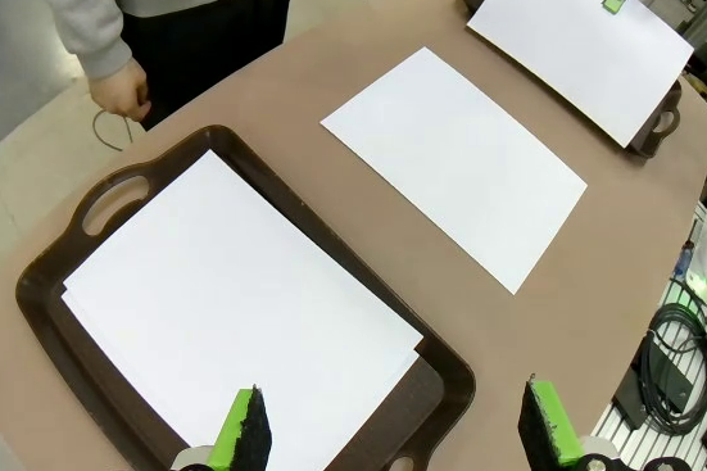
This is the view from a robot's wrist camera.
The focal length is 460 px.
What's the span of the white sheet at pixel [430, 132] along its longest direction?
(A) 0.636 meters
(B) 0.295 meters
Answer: (B) 0.295 meters
